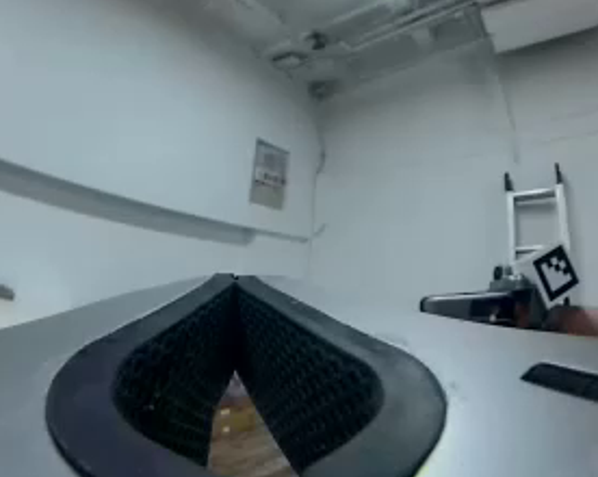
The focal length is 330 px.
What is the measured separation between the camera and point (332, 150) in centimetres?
354.2

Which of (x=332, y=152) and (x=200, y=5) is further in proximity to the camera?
(x=332, y=152)

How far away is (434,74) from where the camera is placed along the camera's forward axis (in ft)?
9.48

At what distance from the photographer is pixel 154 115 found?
207.1cm

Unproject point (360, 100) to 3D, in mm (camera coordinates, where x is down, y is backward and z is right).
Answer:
(-1430, -3351, 713)

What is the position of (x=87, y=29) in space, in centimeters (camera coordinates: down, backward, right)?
(-131.8, -155.6, -139.6)

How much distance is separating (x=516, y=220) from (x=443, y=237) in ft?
1.99

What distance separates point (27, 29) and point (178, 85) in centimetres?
119.0

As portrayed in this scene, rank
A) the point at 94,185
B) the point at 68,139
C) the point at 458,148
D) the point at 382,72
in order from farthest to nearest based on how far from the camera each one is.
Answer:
the point at 382,72, the point at 458,148, the point at 94,185, the point at 68,139

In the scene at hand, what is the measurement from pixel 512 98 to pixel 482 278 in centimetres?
149.3

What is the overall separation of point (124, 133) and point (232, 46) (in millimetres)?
1413

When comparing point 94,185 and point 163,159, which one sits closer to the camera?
point 94,185

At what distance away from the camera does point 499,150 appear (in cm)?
259.2

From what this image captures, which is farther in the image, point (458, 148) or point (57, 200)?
point (458, 148)

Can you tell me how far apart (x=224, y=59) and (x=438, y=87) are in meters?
2.06

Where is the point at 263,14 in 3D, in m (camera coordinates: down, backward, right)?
(-1.805, -2.235, -0.232)

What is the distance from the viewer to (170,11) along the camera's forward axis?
6.661 ft

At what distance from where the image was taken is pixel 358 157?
3.36 m

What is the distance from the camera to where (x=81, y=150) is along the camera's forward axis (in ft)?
5.55

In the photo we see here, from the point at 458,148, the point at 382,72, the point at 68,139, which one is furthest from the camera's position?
the point at 382,72

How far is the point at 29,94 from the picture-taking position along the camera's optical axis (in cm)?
137.1

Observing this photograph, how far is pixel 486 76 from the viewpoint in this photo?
8.578 ft

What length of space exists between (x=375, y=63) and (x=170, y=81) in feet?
7.46
